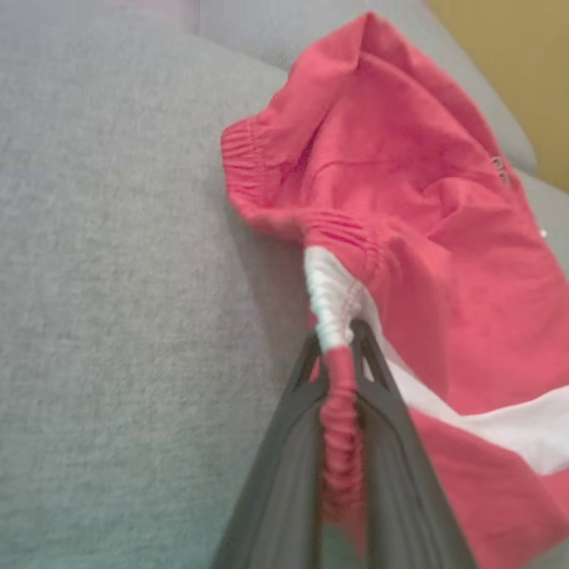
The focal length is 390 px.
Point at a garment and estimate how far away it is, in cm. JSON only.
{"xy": [371, 176], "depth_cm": 18.4}
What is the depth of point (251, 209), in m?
0.157
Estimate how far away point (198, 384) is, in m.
0.125
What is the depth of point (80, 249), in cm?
12.9
